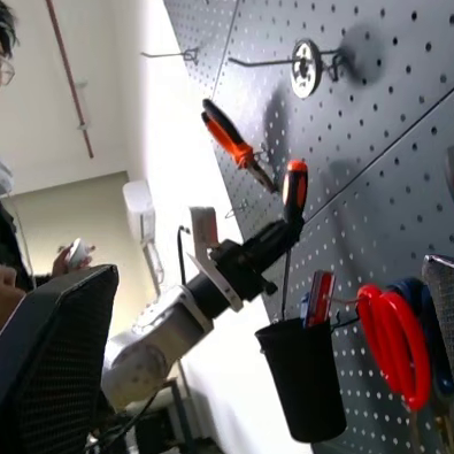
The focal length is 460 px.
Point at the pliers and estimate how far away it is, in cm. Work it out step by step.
Pixel: (217, 122)
Endpoints: (202, 104), (273, 192)
Size in the image = sqrt((273 - 202)**2 + (192 - 104)**2) = 113 px
Real size ~ 15.7 cm
Distance = focal length * real size / size in the image = 460 * 15.7 / 113 = 63.9 cm
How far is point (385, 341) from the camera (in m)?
0.328
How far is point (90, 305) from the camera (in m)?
0.085
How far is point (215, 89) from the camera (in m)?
0.718
